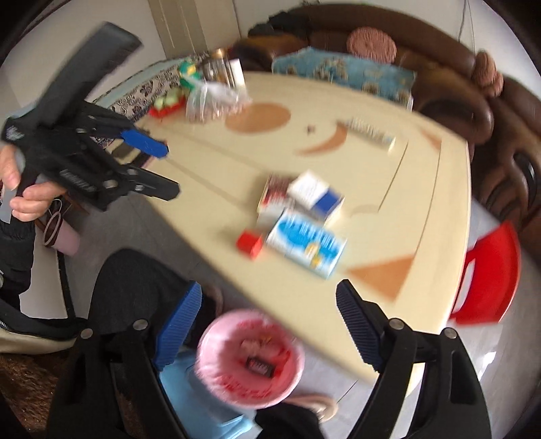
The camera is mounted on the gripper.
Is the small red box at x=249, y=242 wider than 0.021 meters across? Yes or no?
Yes
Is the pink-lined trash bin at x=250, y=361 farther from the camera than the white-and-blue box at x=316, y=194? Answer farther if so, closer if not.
Farther
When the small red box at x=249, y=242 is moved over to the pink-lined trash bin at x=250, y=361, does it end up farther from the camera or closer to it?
Farther
